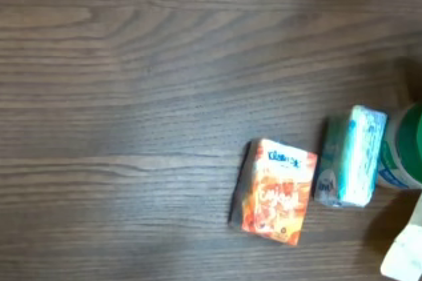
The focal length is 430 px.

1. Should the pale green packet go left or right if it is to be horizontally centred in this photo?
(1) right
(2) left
2
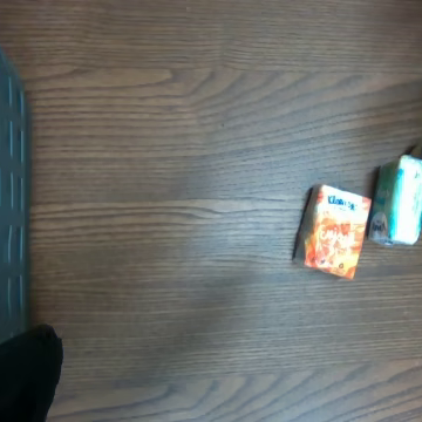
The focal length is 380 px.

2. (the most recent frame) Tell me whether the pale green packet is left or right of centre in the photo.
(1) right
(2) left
1
